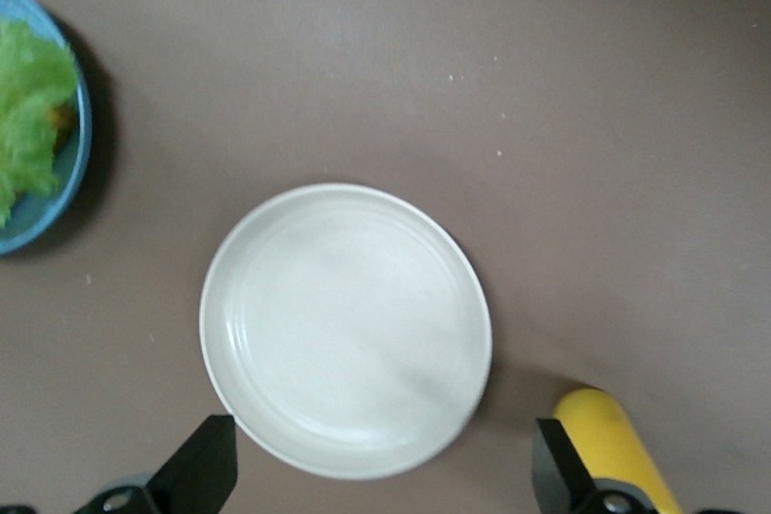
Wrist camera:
Q1. Along the approach direction, how far is the yellow bottle at pixel x=614, y=451 past the fingertips?
A) 6.3 centimeters
B) 9.3 centimeters
A1. B

Q2. Compute the lateral displacement of the yellow bottle at pixel x=614, y=451 from the center of the fingertips.
A) left: 11.2 centimeters
B) right: 11.2 centimeters
A2. B

Q3. Please report the up or down distance, in the wrist camera image, between the gripper's pointing line and the yellow bottle at pixel x=614, y=451.
A) down: 6.0 centimeters
B) up: 6.0 centimeters
A3. A

